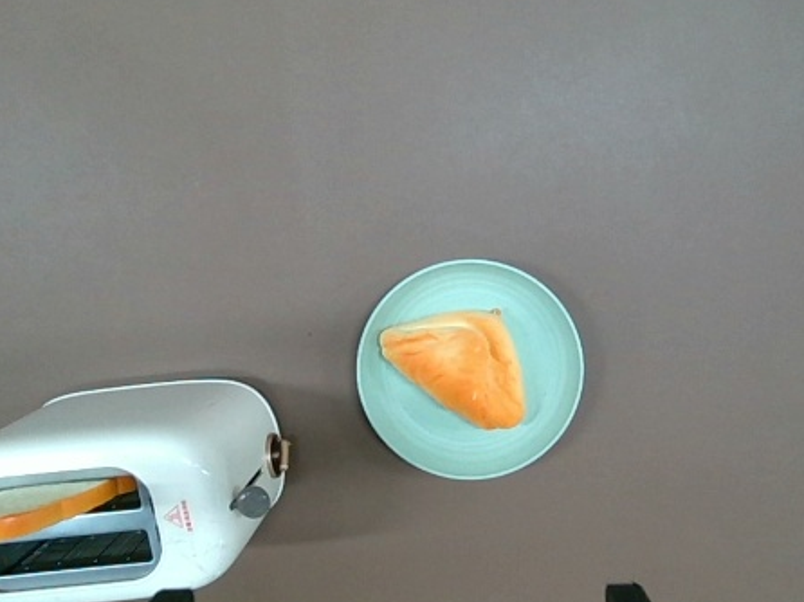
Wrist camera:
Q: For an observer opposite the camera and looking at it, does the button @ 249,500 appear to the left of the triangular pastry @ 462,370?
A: no
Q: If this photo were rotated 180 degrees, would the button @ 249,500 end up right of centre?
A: yes
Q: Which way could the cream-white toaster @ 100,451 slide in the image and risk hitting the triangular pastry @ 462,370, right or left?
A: right
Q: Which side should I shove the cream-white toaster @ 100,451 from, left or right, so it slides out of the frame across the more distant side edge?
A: left
